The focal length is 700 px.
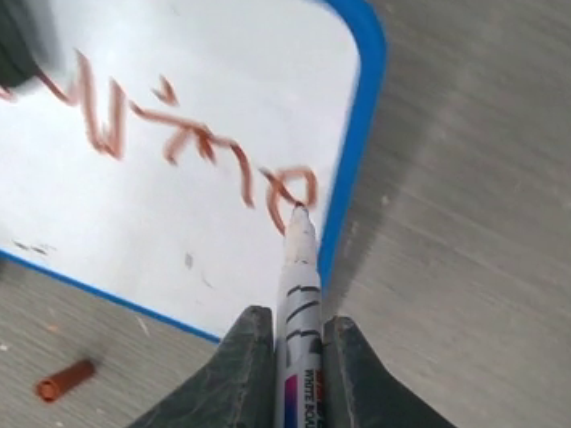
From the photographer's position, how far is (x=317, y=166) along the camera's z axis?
204 millimetres

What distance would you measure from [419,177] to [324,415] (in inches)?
8.90

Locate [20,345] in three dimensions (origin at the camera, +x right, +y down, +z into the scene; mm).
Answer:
(-138, 69, 365)

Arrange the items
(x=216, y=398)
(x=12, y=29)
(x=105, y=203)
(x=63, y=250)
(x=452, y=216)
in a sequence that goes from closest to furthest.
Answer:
(x=216, y=398)
(x=12, y=29)
(x=105, y=203)
(x=63, y=250)
(x=452, y=216)

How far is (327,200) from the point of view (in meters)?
0.217

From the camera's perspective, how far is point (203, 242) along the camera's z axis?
0.862 feet

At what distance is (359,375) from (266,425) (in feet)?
0.066

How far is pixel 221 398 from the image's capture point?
94 millimetres

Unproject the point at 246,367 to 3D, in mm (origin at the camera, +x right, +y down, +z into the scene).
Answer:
(-6, 24, 108)

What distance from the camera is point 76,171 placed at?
24.9cm

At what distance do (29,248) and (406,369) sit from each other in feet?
0.612

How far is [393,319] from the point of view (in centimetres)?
33.7

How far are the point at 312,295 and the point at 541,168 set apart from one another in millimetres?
212

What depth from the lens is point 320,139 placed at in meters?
0.190

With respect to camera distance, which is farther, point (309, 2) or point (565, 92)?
point (565, 92)

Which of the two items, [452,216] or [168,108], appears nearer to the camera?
[168,108]

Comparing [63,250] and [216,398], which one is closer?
[216,398]

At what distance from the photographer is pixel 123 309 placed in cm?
35.5

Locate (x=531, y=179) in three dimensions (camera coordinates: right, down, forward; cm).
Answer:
(11.7, -1.6, 32.6)

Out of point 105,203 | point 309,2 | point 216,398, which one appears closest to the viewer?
point 216,398

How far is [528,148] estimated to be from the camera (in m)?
0.326

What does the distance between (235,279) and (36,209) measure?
0.086 m

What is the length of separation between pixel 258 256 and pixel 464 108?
0.444 feet
